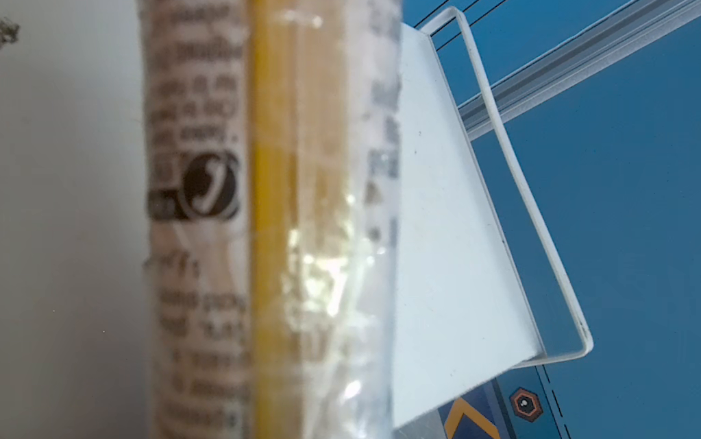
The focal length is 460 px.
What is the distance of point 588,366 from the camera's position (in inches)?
27.48

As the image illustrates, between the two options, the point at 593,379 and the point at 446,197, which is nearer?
the point at 446,197

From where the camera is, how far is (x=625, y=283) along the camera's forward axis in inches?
26.45

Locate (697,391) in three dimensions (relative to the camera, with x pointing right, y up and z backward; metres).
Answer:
(0.406, -0.192, -0.627)

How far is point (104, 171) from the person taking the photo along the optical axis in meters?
0.114

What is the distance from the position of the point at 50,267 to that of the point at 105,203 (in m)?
0.021

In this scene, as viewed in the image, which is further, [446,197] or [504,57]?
[504,57]

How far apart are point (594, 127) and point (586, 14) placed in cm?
14.1

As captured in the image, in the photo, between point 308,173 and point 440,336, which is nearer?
point 308,173

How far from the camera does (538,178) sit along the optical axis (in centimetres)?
73.9

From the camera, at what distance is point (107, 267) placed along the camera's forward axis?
0.349 feet

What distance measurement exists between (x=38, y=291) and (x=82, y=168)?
32 mm

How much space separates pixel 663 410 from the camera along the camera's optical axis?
0.648 meters

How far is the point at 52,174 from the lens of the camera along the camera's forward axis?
104mm

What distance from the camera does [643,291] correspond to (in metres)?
0.660

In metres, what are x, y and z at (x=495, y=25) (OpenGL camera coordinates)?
(0.166, 0.218, -0.588)

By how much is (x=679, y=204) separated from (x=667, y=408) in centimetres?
23.7

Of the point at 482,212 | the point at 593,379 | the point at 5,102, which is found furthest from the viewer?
the point at 593,379

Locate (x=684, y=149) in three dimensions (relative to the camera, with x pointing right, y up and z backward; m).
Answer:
(0.398, 0.080, -0.635)

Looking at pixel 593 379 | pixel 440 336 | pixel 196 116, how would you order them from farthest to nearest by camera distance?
1. pixel 593 379
2. pixel 440 336
3. pixel 196 116

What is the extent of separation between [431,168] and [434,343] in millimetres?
92

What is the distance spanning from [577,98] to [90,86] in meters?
0.710

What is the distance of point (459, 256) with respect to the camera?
24.4cm
